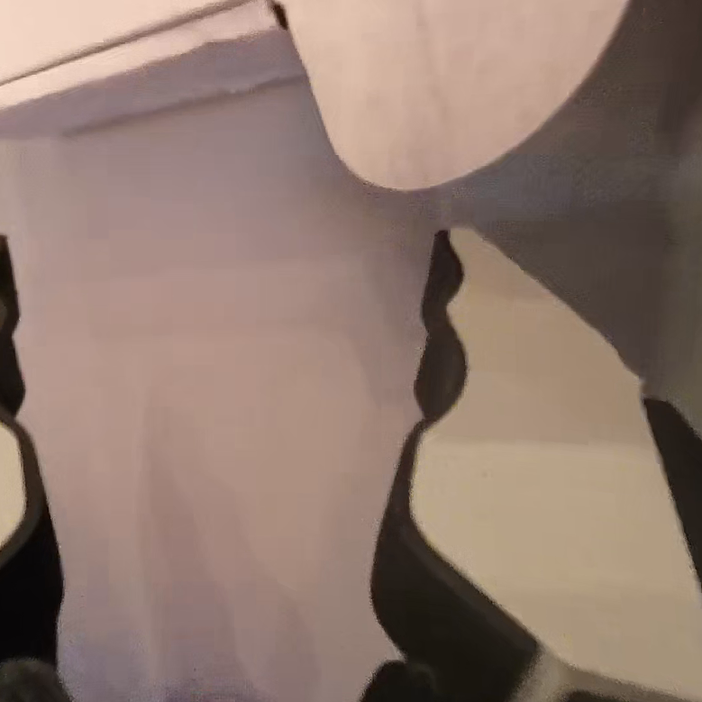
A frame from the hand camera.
Input: Estimate how far from the lens pixel (485, 415) is. I need it in inches.
Output: 3.5 inches
Input: Is the distance from the camera to pixel (416, 614) smaller than the distance from the camera to pixel (132, 150)?
Output: yes
Input: Of pixel (626, 259) and pixel (526, 543), which is a longer way from the camera?
Output: pixel (626, 259)
